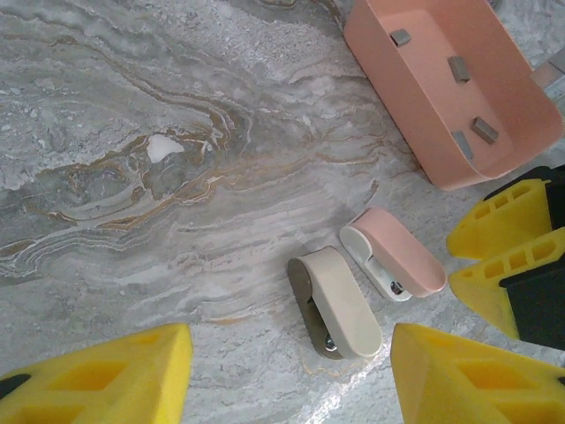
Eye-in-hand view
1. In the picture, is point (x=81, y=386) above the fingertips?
no
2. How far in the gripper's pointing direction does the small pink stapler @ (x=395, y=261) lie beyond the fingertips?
0.107 meters
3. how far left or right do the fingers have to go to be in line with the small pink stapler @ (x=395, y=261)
0.062 meters to the right
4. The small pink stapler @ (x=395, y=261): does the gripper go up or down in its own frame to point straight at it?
down
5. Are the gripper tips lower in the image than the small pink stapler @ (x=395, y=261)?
yes
